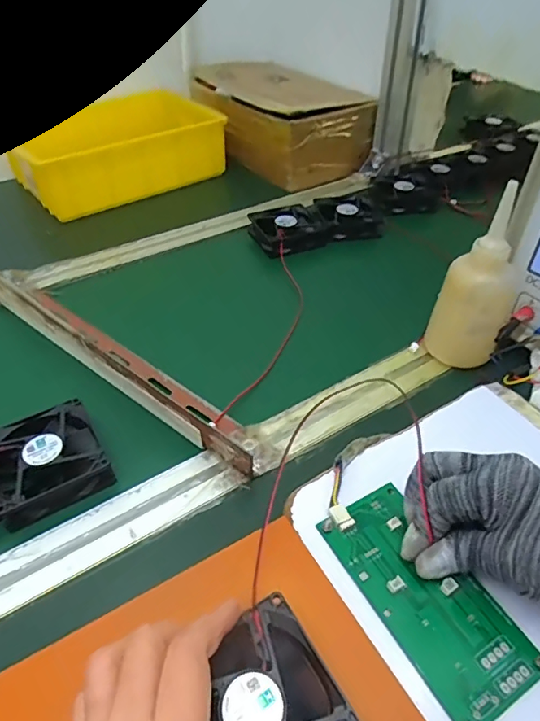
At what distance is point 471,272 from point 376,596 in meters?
0.269

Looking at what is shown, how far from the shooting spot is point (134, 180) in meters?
0.703

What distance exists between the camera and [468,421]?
41.1cm

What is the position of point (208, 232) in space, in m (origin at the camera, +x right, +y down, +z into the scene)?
(-0.079, -0.165, 0.639)

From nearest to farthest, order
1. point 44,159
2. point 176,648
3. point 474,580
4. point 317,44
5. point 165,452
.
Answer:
point 176,648 → point 474,580 → point 165,452 → point 44,159 → point 317,44

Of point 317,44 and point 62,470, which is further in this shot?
point 317,44

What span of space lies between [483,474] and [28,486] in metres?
0.310

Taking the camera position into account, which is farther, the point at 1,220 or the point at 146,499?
the point at 1,220

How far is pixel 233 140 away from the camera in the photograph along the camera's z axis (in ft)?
2.596

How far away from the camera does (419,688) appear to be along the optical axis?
0.266 metres

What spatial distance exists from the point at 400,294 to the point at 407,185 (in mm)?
170

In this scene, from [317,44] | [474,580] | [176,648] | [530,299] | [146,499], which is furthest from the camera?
[317,44]

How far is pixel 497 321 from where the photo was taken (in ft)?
1.393

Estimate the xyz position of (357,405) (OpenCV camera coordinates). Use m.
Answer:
(0.076, 0.039, 0.430)

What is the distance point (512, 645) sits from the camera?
0.279 m

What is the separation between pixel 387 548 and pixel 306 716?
0.358 feet

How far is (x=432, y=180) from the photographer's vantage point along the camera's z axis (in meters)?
0.730

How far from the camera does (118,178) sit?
687 mm

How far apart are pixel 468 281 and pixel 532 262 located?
6.6cm

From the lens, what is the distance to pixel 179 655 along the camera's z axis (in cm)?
22.3

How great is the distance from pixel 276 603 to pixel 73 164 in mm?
595

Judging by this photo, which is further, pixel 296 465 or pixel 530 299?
pixel 530 299

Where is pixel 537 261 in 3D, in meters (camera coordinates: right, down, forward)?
(0.233, -0.086, 0.432)
